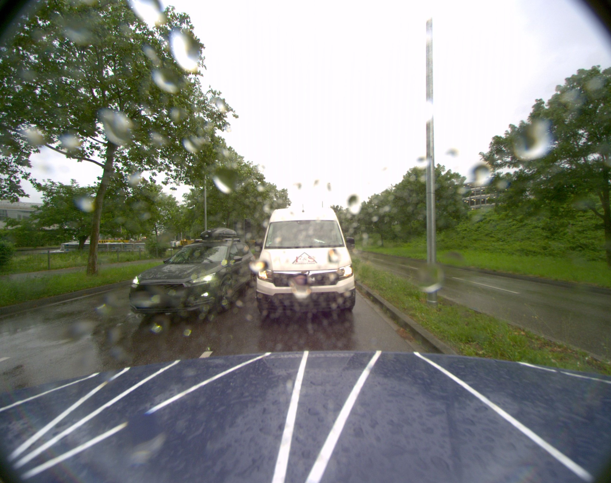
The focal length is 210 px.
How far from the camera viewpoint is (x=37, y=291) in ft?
20.0

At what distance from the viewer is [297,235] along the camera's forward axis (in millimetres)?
5995

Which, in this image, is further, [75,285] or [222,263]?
[75,285]

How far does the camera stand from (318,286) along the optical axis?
3807 mm

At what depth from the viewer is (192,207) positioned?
76.7 feet

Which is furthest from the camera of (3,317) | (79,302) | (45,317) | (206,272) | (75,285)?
(75,285)

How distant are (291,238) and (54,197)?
3304 cm

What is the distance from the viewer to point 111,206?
11.6 m

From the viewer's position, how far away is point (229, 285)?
5169 mm

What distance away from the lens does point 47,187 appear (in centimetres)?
2245

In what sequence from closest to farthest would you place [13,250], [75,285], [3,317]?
[3,317], [75,285], [13,250]

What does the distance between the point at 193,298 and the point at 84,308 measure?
4472mm

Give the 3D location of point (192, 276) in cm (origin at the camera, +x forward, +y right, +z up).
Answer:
(453, -240, -69)

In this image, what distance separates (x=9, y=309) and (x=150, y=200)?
9336 millimetres

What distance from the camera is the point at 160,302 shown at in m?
4.05

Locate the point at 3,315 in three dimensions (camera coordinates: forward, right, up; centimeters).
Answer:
(527, -744, -175)

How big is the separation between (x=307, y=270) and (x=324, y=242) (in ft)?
6.72

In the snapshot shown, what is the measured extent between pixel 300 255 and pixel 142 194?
45.5 feet

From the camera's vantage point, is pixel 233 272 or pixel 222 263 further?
pixel 222 263

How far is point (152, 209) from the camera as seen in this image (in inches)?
580

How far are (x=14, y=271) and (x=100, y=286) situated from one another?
37.9ft

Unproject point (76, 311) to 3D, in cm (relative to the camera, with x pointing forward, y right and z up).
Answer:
(577, -620, -181)

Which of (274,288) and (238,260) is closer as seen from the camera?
(274,288)
